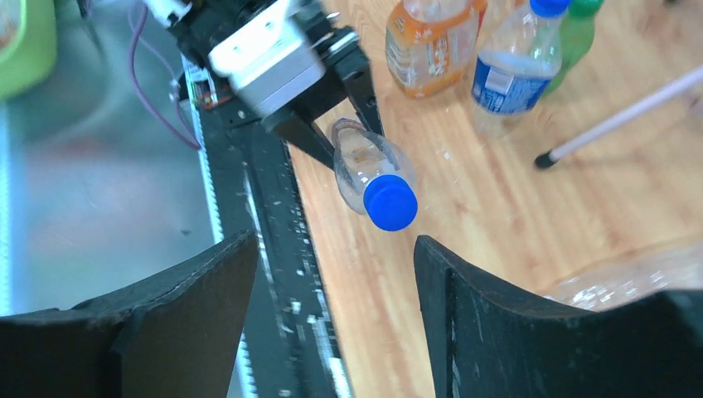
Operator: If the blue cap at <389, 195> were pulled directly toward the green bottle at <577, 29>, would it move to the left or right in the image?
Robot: right
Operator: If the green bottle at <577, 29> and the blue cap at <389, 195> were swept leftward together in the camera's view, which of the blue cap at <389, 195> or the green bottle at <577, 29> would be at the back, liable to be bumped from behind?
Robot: the green bottle
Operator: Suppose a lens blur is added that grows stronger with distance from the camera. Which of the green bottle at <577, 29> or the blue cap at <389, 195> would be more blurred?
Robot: the green bottle
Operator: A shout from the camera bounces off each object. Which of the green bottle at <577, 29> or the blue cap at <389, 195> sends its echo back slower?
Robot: the green bottle
